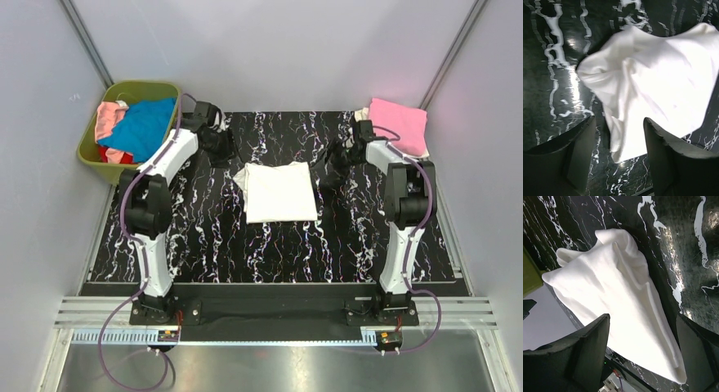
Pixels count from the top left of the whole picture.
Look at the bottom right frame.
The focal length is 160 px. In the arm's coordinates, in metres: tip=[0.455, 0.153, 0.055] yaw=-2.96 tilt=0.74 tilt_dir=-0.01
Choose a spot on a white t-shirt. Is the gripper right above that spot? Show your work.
White t-shirt: pixel (614, 302)
Going straight down, the gripper lands at: (671, 292)
Error right in the image: about -0.059 m
Error up in the image: about -0.027 m
Image right, in the arm's axes = (cos(yaw), sin(yaw)) = (cos(-2.96), sin(-2.96)) = (-0.984, -0.181)
Image up, in the arm's axes = (-sin(yaw), cos(yaw)) = (0.181, -0.984)
Move = error right * image right + error up * image up = -0.059 * (-0.984, -0.181) + (-0.027) * (0.181, -0.984) = (0.053, 0.037) m
Goal = tip + move = (0.455, 0.153) + (0.053, 0.037) = (0.508, 0.190) m
Length of the move = sqrt(0.053^2 + 0.037^2) = 0.065 m
Lined up (within 0.02 m)? 0.065 >= 0.02, so no
